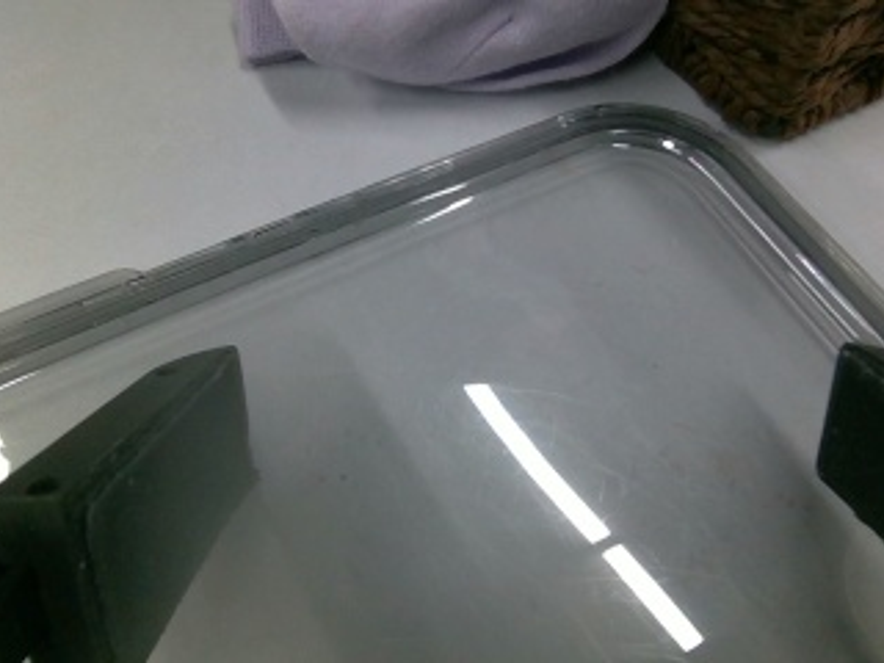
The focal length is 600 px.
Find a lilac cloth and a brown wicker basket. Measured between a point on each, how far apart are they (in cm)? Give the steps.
Lilac cloth: at (471, 45), depth ≈ 12.5 cm
Brown wicker basket: at (788, 62), depth ≈ 11.9 cm
Difference across the image ≈ 6.4 cm
Depth difference = 12.5 - 11.9 = 0.6 cm
Total distance = √(difference across the image² + depth difference²) = √(6.4² + 0.6²) = 6.4 cm
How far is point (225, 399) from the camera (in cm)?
7.7
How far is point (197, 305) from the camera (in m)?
0.12
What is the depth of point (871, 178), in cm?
13.2
